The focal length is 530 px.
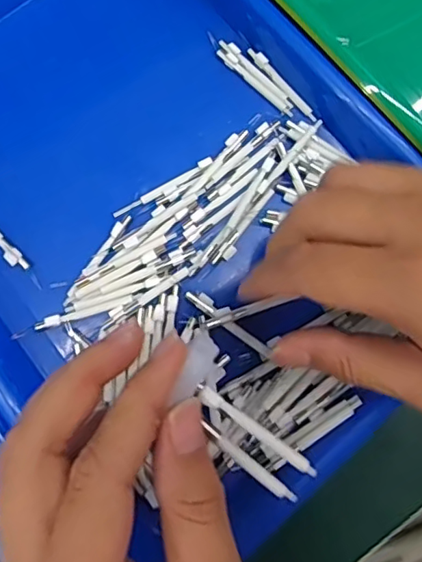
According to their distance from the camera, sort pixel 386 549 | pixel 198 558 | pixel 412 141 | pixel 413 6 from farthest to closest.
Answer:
pixel 413 6
pixel 386 549
pixel 412 141
pixel 198 558

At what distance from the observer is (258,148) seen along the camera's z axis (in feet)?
0.988

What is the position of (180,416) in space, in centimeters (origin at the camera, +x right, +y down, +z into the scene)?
(-1.1, 4.5, 20.2)

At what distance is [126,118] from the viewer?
314mm

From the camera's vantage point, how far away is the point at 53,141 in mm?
313

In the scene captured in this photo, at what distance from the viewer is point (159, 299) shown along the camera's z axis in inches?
11.66

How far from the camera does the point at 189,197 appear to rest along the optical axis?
29.4cm

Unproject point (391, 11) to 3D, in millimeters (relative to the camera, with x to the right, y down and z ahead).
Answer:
(179, -265, 484)

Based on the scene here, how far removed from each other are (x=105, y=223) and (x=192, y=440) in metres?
0.144

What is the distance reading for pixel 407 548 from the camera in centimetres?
35.8

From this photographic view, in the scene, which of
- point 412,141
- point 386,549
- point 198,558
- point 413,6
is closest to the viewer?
point 198,558

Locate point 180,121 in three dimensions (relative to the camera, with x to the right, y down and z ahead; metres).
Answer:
(-0.019, -0.098, 0.311)

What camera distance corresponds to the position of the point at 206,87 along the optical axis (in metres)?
0.309

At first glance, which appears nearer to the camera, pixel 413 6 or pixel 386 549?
pixel 386 549

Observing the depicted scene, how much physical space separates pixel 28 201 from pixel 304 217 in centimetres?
16.6

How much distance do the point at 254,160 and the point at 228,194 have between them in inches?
1.00

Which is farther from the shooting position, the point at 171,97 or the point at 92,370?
the point at 171,97

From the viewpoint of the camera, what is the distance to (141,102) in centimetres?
31.4

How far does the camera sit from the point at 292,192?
30.1cm

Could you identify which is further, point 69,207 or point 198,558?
point 69,207

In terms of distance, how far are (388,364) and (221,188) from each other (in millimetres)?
128

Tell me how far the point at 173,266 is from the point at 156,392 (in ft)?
0.357

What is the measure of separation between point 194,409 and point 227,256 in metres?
0.112
